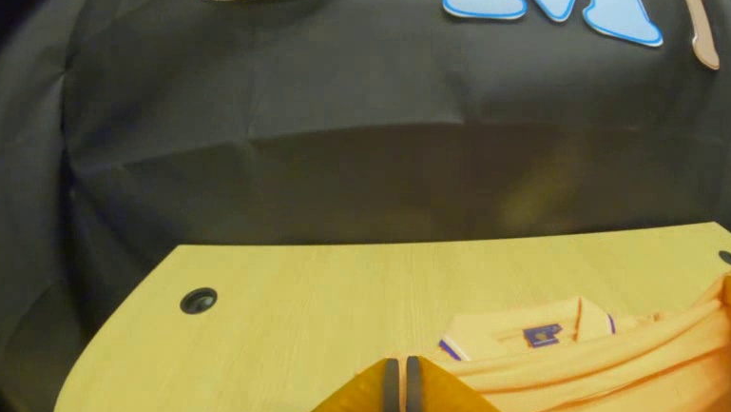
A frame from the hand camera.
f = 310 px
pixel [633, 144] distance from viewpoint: 35.7 centimeters.
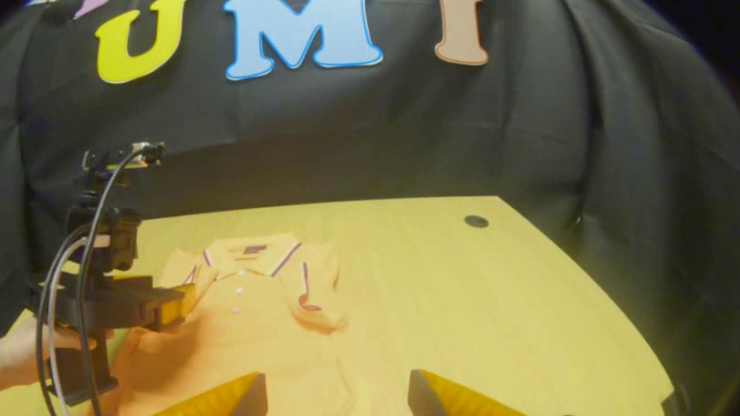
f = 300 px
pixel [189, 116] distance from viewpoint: 55.9 centimeters.
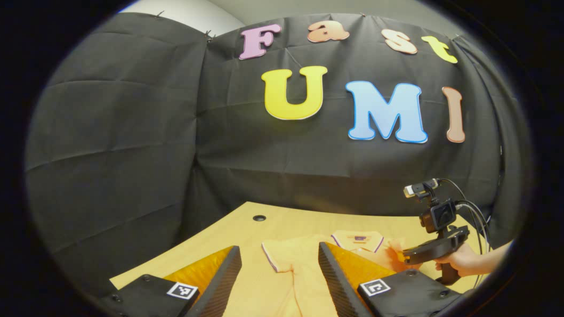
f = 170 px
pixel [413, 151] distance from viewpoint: 63.1 centimeters.
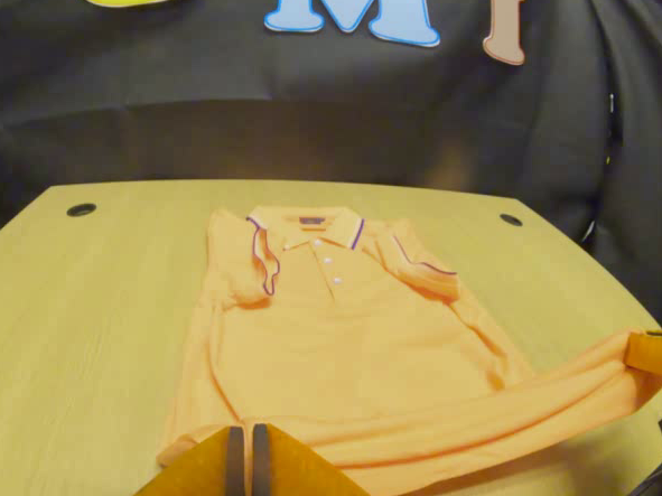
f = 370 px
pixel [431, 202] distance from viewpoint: 75.3 centimeters.
